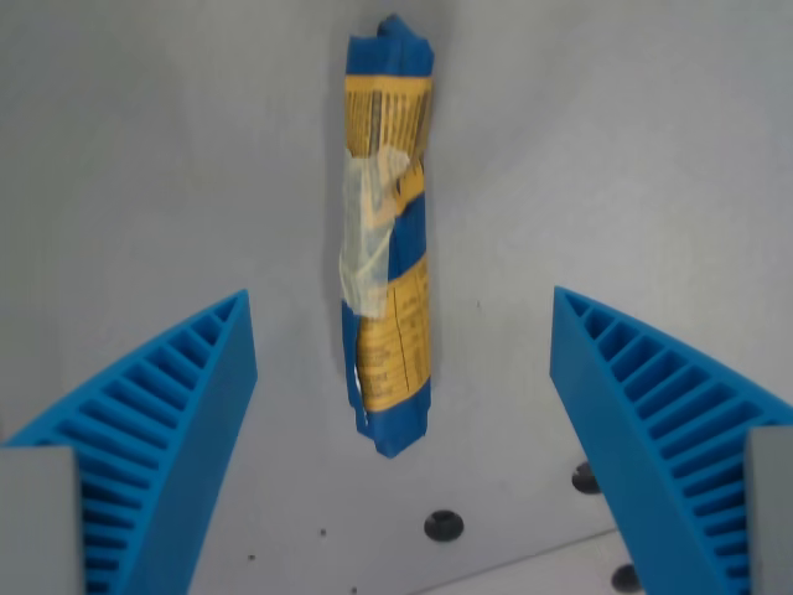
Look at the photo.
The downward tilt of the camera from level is 68 deg.
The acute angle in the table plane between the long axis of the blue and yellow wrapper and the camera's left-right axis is 89 deg.
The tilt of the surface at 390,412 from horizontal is 28 deg.
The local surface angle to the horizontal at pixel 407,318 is 50 deg.
